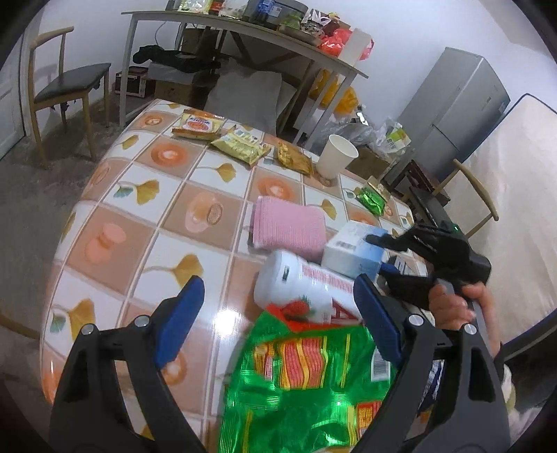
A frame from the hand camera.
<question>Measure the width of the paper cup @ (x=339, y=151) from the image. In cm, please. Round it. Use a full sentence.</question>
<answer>The paper cup @ (x=339, y=151) is roughly 6 centimetres across.</answer>
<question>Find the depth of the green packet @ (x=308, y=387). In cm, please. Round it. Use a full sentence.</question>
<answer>In this image, the depth of the green packet @ (x=308, y=387) is roughly 17 centimetres.</answer>
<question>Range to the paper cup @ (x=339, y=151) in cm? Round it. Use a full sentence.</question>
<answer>In camera coordinates, the paper cup @ (x=339, y=151) has a depth of 40 centimetres.</answer>
